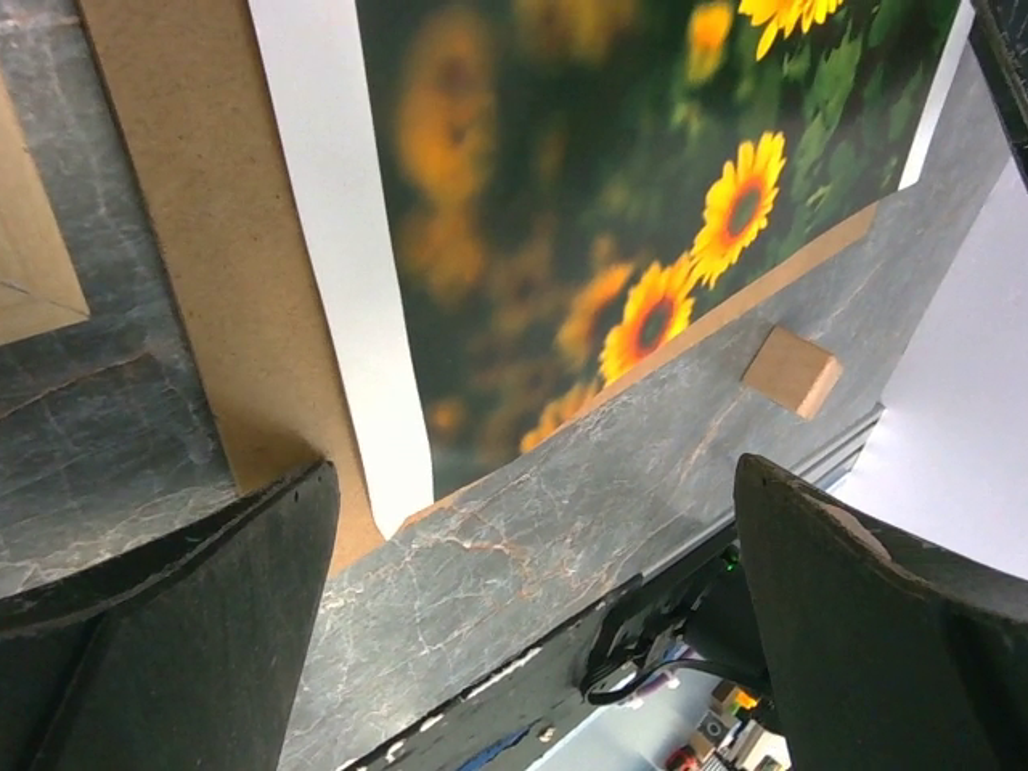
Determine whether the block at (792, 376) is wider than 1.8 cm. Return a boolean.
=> true
